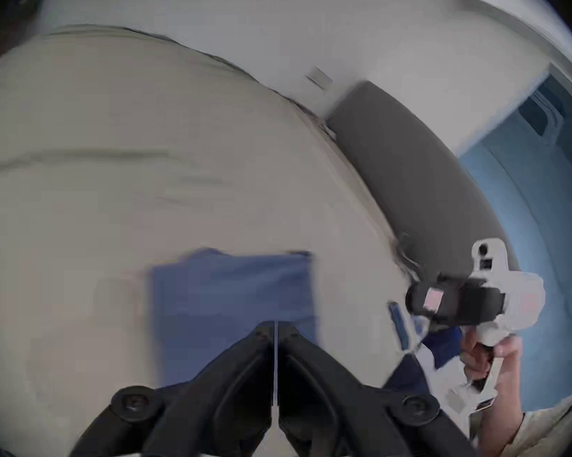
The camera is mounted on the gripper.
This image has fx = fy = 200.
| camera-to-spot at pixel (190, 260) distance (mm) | 220 |
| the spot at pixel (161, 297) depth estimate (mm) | 172 |
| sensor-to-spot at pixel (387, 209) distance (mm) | 952 |
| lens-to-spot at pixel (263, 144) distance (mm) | 528 |
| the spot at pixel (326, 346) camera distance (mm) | 280 |
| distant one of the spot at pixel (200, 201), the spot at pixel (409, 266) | spot at pixel (409, 266) |
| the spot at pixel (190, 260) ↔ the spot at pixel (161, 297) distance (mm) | 60 |
